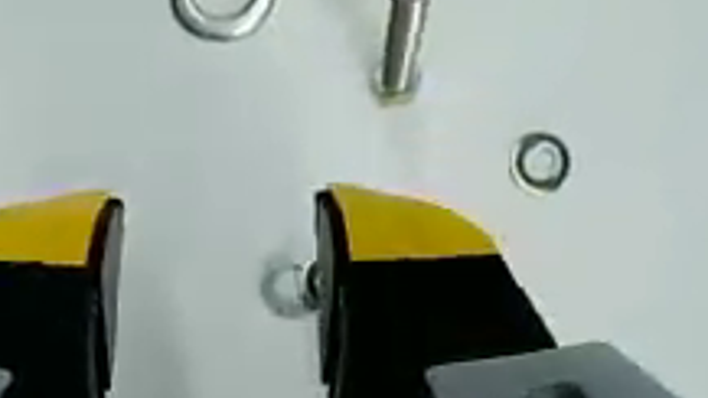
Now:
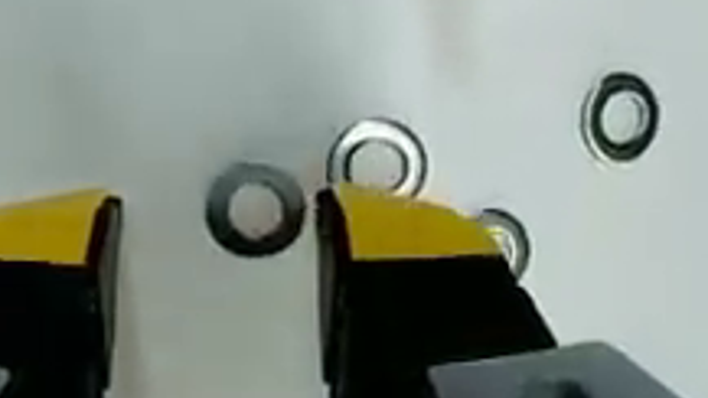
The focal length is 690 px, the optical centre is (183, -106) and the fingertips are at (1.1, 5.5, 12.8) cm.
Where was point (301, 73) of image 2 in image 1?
[304, 178]
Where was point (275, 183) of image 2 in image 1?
[302, 264]
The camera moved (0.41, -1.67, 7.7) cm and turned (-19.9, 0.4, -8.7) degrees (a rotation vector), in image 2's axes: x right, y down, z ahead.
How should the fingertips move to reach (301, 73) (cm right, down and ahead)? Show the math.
Same point in image 1: (304, 178)
Lens distortion: too large to triangulate
Depth by eye ≈ 13.4 cm
Right of the camera ≈ 2.4 cm
Down from the camera ≈ 3.6 cm
Offset = (right, down, depth) - fingertips = (2.4, 3.6, 13.4) - (1.1, 5.5, 12.8) = (1.3, -1.9, 0.6) cm
Is that point where the fingertips would close? no
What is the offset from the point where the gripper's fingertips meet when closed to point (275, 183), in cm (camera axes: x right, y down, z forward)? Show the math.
Same point in image 1: (302, 264)
Lens distortion: too large to triangulate
Depth by eye ≈ 12.6 cm
Right of the camera ≈ 1.8 cm
Down from the camera ≈ 5.7 cm
Offset = (right, down, depth) - fingertips = (1.8, 5.7, 12.6) - (1.1, 5.5, 12.8) = (0.7, 0.2, -0.2) cm
Is that point where the fingertips would close? yes
